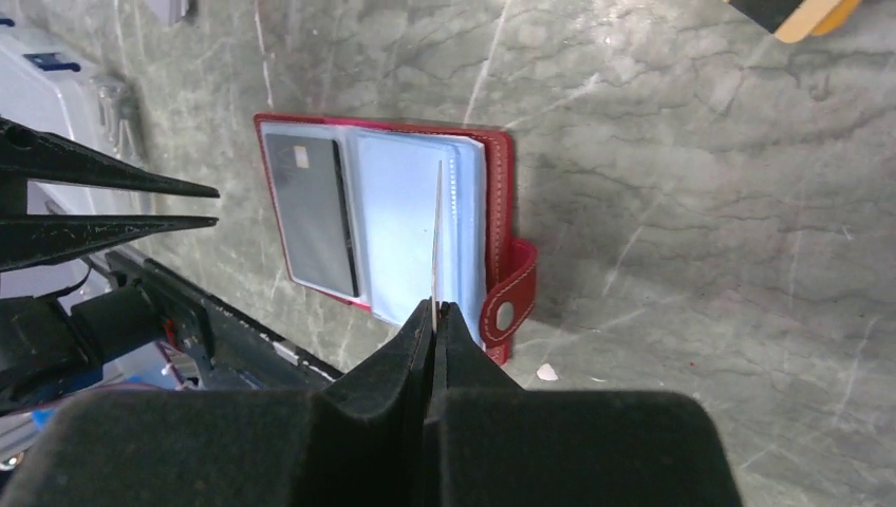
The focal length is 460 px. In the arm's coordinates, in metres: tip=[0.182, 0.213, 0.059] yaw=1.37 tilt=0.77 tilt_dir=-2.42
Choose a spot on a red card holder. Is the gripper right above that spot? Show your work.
Red card holder: at (511, 254)
Where the gripper would land: (512, 259)
Offset right in the picture: about -0.001 m
Offset up in the picture: about 0.002 m
Picture right, in the arm's axes = (cos(yaw), sin(yaw)) = (cos(1.37), sin(1.37)) = (0.199, 0.980)
Picture up, in the arm's axes = (-sin(yaw), cos(yaw)) = (-0.980, 0.199)
Move = offset right * picture right + offset up * picture up = -0.001 * (0.199, 0.980) + 0.002 * (-0.980, 0.199) = (-0.002, -0.001) m
Goal = tip + move = (0.182, 0.213) + (-0.002, -0.001) = (0.180, 0.212) m
Length of the move = sqrt((-0.002)^2 + (-0.001)^2) = 0.002 m
Lined up (within 0.02 m)? 0.002 < 0.02, so yes
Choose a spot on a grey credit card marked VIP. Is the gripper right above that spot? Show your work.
Grey credit card marked VIP: at (306, 168)
Where the gripper would land: (512, 259)
Offset right in the picture: about -0.117 m
Offset up in the picture: about 0.021 m
Picture right, in the arm's axes = (cos(yaw), sin(yaw)) = (cos(1.37), sin(1.37)) = (0.199, 0.980)
Picture up, in the arm's axes = (-sin(yaw), cos(yaw)) = (-0.980, 0.199)
Move = offset right * picture right + offset up * picture up = -0.117 * (0.199, 0.980) + 0.021 * (-0.980, 0.199) = (-0.044, -0.110) m
Goal = tip + move = (0.182, 0.213) + (-0.044, -0.110) = (0.138, 0.103) m
Length of the move = sqrt((-0.044)^2 + (-0.110)^2) = 0.118 m
Lined up (within 0.02 m)? 0.118 >= 0.02, so no
